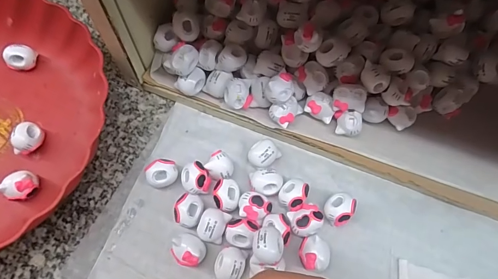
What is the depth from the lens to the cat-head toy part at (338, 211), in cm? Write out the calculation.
Edges: (339, 192), (339, 226)
Actual size across the line of sight ≈ 2.6 cm
Size in the image = 226 − 192 = 34 px
Focal length ≈ 350 px
Distance = focal length × actual size / size in the image = 350 × 2.6 / 34 = 26.8 cm
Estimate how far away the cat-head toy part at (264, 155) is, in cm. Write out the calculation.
Edges: (250, 163), (274, 143)
Actual size across the line of sight ≈ 2.6 cm
Size in the image = √((274 − 250)² + (163 − 143)²) = 31 px
Distance = focal length × actual size / size in the image = 350 × 2.6 / 31 = 29.4 cm
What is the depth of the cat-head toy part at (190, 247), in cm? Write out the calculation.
Edges: (170, 250), (206, 250)
Actual size across the line of sight ≈ 2.7 cm
Size in the image = 206 − 170 = 36 px
Distance = focal length × actual size / size in the image = 350 × 2.7 / 36 = 26.3 cm
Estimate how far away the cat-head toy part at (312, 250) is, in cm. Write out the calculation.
Edges: (314, 234), (314, 271)
Actual size across the line of sight ≈ 2.7 cm
Size in the image = 271 − 234 = 37 px
Distance = focal length × actual size / size in the image = 350 × 2.7 / 37 = 25.5 cm
